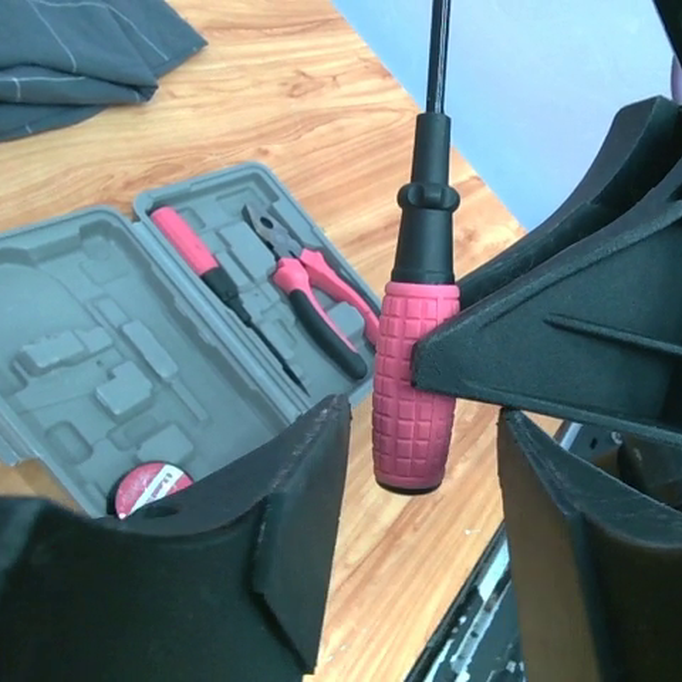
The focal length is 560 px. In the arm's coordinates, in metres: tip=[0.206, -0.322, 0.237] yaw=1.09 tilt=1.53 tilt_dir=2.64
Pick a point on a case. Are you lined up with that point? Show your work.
Case: at (104, 355)
Spot straight below the gripper: (420, 415)
Offset right in the image: about -0.089 m
Offset up in the image: about 0.108 m
Image right, in the arm's axes = (cos(yaw), sin(yaw)) = (cos(1.09), sin(1.09)) = (0.462, 0.887)
Image up, in the arm's axes = (-sin(yaw), cos(yaw)) = (-0.887, 0.462)
Move = offset right * image right + offset up * image up = -0.089 * (0.462, 0.887) + 0.108 * (-0.887, 0.462) = (-0.137, -0.029) m
New position = tip + move = (0.206, -0.322) + (-0.137, -0.029) = (0.069, -0.351) m
Distance to move = sqrt((-0.137)^2 + (-0.029)^2) = 0.140 m
Lined up (within 0.02 m)? 0.140 >= 0.02, so no
